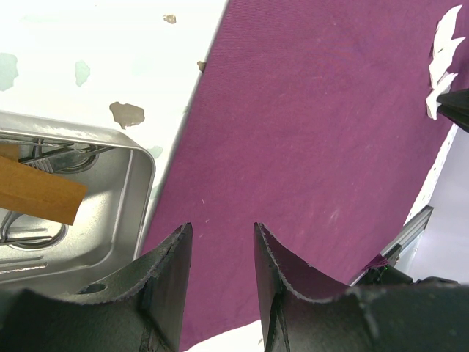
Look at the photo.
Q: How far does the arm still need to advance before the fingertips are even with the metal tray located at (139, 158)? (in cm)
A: Around 3.4 cm to go.
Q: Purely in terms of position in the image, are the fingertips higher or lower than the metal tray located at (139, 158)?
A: In the image, the fingertips appear lower than the metal tray located at (139, 158).
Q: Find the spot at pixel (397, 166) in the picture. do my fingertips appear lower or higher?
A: In the picture, the fingertips appear lower than the spot at pixel (397, 166).
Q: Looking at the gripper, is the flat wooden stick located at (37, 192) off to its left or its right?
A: Pretty sure it's left.
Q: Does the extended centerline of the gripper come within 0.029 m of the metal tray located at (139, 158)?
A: Nope
